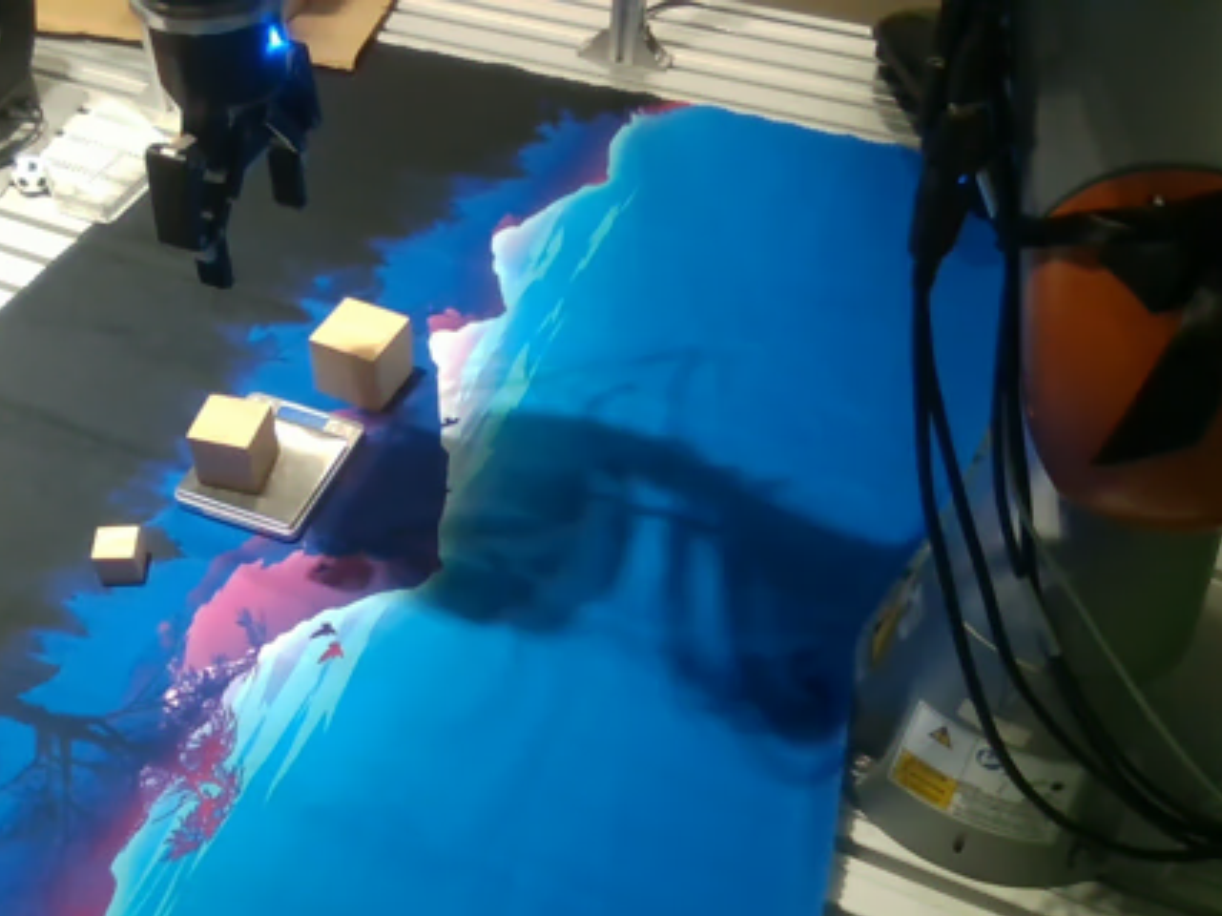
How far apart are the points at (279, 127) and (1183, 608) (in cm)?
55.6
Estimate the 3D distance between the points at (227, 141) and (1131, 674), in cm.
55.6
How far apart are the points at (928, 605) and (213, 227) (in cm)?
45.4
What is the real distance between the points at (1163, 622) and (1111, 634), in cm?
2.5
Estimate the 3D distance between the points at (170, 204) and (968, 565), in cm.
47.5
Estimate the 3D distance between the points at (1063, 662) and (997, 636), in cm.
3.2
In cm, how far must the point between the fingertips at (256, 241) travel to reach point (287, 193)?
4.4
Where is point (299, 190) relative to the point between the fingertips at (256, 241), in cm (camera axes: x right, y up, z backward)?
2.6, 3.6, -1.2
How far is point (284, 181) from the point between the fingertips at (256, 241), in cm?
4.6
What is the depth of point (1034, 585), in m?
0.662
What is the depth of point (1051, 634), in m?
0.656
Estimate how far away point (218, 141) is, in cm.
74.6
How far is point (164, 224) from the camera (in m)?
0.755
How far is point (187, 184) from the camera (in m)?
0.728
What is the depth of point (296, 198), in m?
0.857
